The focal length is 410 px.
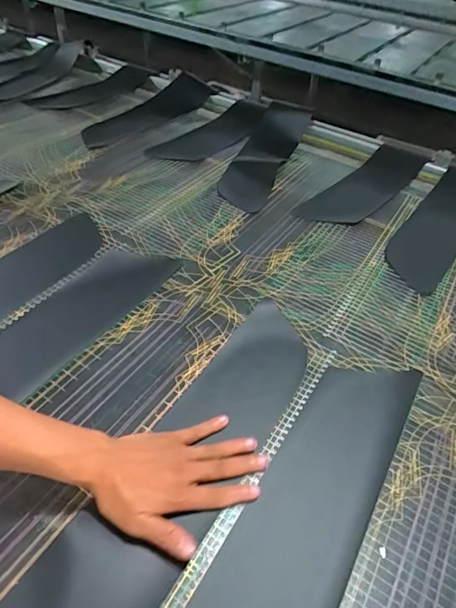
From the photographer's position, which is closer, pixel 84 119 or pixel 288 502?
pixel 288 502

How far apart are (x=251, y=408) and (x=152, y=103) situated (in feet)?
3.58

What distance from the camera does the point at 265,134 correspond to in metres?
1.05

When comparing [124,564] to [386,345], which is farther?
[386,345]

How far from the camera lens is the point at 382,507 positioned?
43.8 centimetres

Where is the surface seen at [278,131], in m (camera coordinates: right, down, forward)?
(0.132, -0.445, 1.063)

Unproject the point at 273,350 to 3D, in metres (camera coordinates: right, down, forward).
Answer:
(0.063, 0.065, 0.577)

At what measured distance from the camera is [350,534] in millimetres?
415

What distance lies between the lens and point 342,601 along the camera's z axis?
1.231 ft

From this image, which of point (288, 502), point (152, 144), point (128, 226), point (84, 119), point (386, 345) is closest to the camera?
point (288, 502)

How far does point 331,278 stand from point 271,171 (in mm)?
365

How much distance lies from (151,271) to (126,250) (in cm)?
8.1

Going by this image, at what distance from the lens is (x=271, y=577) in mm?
386

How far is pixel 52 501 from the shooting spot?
1.379 ft

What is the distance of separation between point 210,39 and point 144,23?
1.220 ft

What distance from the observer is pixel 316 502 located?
43.6 centimetres

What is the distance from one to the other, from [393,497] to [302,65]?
201.9cm

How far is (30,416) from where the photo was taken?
375 mm

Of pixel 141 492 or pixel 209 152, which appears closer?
pixel 141 492

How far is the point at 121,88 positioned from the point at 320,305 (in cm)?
111.6

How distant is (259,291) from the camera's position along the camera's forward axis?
26.11 inches

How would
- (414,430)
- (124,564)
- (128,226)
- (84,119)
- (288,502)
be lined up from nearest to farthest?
(124,564), (288,502), (414,430), (128,226), (84,119)

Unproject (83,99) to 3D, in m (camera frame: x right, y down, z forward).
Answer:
(-0.433, -0.612, 1.235)
